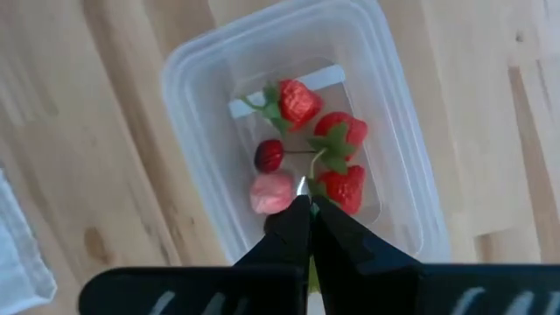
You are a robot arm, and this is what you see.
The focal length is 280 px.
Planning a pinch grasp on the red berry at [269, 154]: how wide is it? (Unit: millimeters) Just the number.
20
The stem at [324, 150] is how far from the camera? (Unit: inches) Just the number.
7.3
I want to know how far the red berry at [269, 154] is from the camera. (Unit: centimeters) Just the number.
19.2
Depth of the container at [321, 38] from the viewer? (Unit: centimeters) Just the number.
19.1
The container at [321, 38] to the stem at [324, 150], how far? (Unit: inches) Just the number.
3.0
